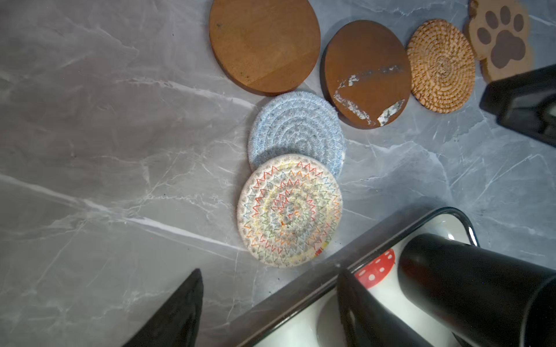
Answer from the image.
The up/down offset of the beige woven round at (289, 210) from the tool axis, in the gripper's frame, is 0.030 m down.
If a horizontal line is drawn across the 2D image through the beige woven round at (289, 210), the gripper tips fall below it.
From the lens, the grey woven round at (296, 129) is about 0.198 m away.
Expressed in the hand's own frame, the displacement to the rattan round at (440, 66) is 0.214 m to the right, 0.087 m up and 0.205 m forward.
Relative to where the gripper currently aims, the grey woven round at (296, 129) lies 0.028 m to the right and 0.034 m up.
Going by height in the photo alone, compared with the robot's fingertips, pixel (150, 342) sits lower.
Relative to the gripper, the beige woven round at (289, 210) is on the right.
